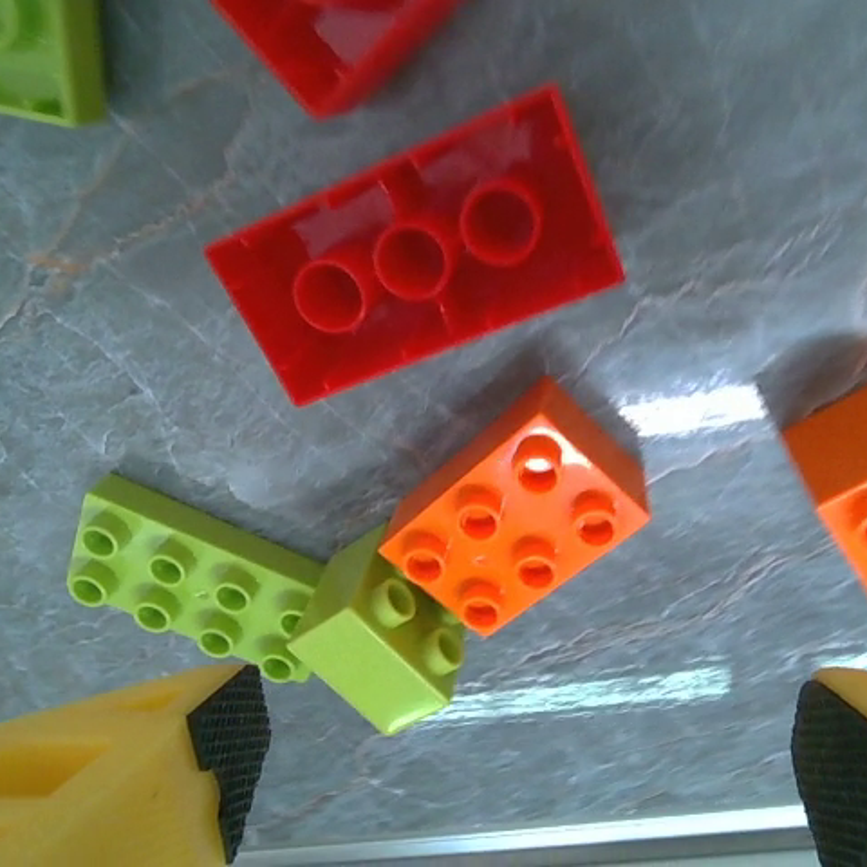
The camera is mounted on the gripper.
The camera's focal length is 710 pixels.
Prompt: Where in the image do you see an orange brick, and how far from the camera (in metres)? Return JSON.
Response: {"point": [517, 510], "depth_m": 0.141}

Prompt: Give a pixel on a red brick, and its distance along the optical axis in metres. Return JSON.
Response: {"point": [412, 244], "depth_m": 0.120}

Prompt: Quick one: depth of the small green brick at column 380, row 633 in metres? Return JSON.
Response: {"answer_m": 0.143}

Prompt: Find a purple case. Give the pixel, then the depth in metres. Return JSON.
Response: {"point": null, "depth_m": null}

